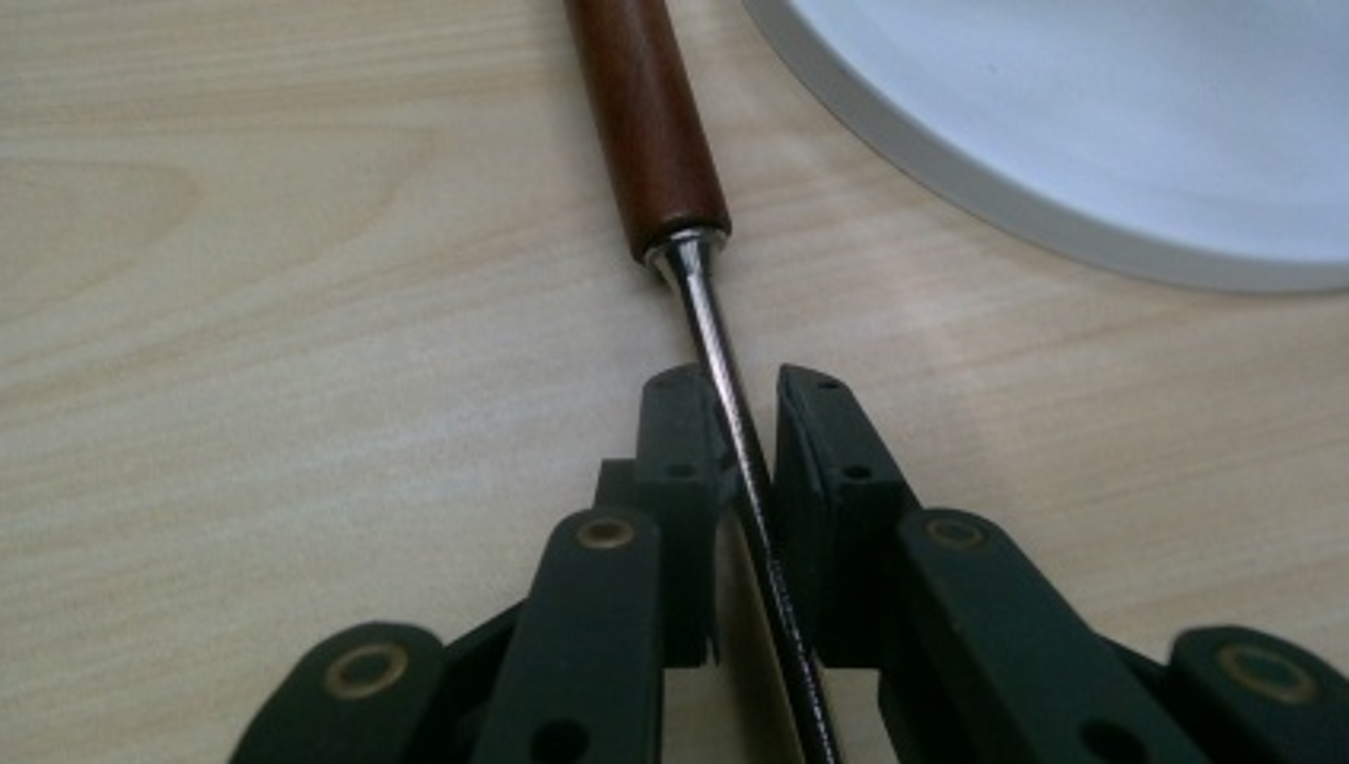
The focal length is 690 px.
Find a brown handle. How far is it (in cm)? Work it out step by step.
Position in the image: (657, 154)
Edges: (600, 131), (695, 104)
Apparent size = sqrt((695 - 600)^2 + (131 - 104)^2) = 99 px
True size ≈ 1.6 cm
Distance = focal length * true size / apparent size = 690 * 1.6 / 99 = 11.2 cm
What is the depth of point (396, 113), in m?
0.132
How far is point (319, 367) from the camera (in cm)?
11.9
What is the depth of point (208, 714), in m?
0.105
